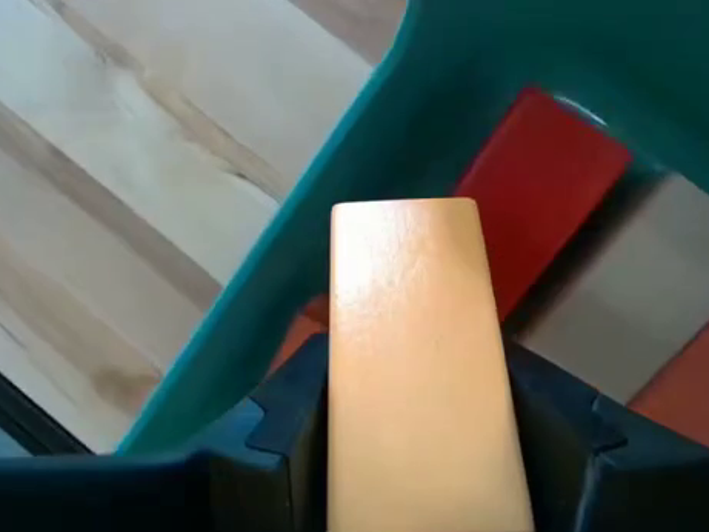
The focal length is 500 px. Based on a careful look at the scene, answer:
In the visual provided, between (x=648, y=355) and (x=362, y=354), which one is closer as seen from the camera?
(x=362, y=354)

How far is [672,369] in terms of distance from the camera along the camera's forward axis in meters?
0.122

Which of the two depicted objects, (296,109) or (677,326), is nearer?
(677,326)

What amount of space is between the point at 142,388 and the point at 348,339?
0.143 m

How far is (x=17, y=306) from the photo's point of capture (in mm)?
200

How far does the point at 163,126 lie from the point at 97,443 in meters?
0.130

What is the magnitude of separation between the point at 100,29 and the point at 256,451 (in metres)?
0.166

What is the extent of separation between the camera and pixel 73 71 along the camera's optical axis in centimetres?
17.5

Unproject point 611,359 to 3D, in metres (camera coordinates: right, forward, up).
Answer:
(0.066, 0.127, -0.024)

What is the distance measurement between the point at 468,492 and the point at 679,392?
3.24 inches

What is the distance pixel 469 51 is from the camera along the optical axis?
5.20 inches

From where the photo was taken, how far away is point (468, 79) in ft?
0.451

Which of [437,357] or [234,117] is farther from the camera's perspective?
[234,117]

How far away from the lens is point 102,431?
0.665 ft

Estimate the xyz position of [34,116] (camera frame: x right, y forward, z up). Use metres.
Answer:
(-0.114, 0.182, 0.054)

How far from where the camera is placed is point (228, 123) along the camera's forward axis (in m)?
0.166

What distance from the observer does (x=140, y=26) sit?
0.546ft

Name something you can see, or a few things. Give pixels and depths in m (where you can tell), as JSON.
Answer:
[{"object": "yellow-orange block", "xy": [422, 366], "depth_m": 0.080}, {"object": "teal bin", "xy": [328, 282]}]
